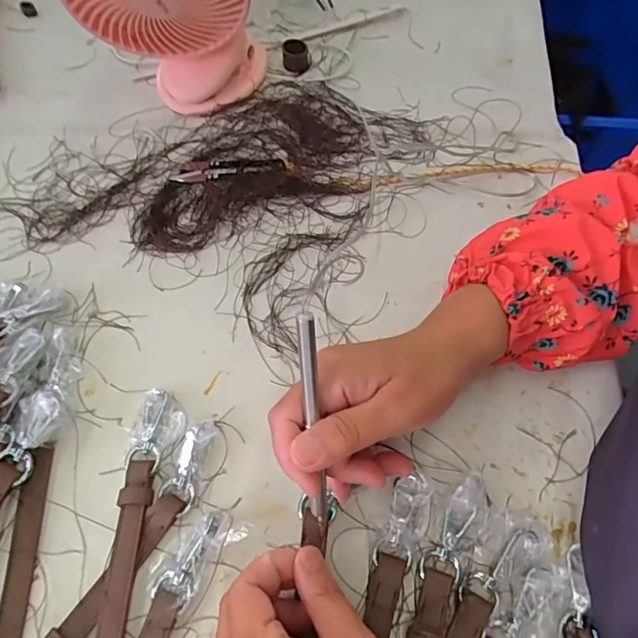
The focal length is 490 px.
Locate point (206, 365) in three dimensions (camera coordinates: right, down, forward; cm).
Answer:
(-8.0, 3.3, 34.9)

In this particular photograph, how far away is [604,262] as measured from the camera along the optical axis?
29.9 centimetres

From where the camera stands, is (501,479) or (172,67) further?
(172,67)

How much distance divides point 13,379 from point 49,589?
132mm

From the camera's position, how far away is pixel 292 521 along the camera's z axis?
0.299 metres

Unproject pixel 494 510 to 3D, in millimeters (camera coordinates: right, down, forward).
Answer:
(106, 116, 295)

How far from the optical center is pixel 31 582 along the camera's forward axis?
0.932ft

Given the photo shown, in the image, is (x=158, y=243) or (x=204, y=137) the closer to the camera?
(x=158, y=243)

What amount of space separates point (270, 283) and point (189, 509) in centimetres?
17.0

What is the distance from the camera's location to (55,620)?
27.3 centimetres

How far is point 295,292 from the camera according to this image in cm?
37.4

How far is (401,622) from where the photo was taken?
27.1cm

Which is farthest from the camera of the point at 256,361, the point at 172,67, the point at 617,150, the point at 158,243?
the point at 617,150

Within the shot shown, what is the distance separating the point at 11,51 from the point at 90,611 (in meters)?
0.523

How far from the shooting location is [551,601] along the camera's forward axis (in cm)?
26.5

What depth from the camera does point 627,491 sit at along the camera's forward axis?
0.253 meters

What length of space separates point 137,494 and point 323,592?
128 millimetres

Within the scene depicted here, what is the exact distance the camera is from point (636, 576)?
0.234 meters

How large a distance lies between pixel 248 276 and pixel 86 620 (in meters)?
0.240

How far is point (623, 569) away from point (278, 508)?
0.186 m

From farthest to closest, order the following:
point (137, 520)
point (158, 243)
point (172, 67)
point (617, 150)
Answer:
point (617, 150) → point (172, 67) → point (158, 243) → point (137, 520)

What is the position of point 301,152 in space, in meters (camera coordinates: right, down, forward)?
(-0.015, -0.150, 0.439)
